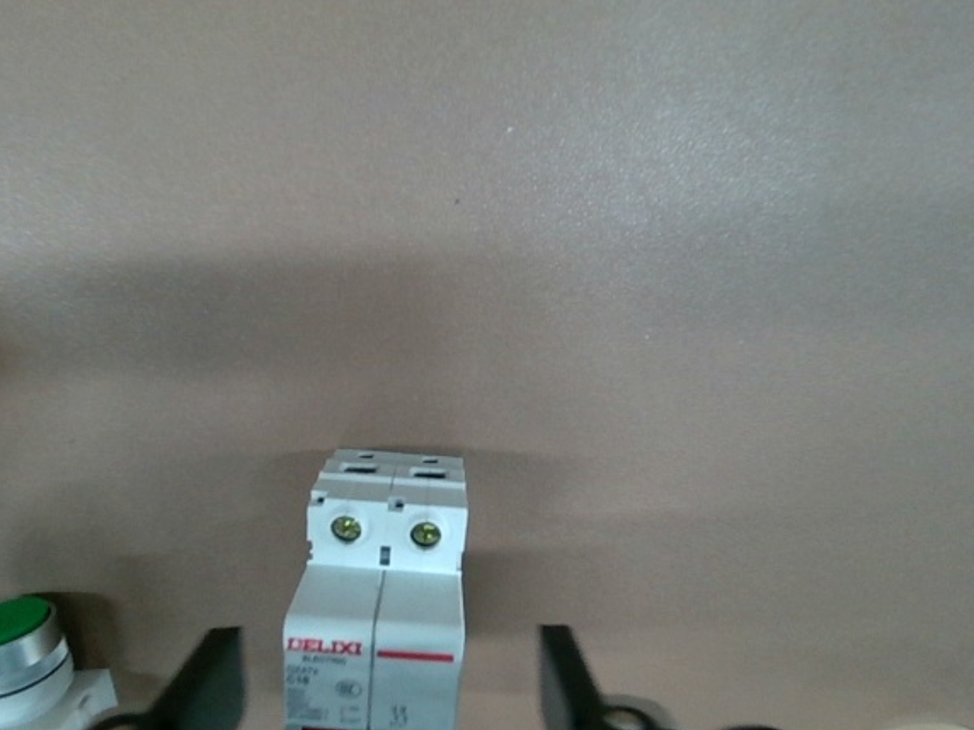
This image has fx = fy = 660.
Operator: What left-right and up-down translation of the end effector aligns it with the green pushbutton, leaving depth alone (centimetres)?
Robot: Left 10.6 cm, down 1.0 cm.
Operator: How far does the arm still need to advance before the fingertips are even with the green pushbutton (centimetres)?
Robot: 1.5 cm.
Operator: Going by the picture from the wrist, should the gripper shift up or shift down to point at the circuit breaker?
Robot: Up.
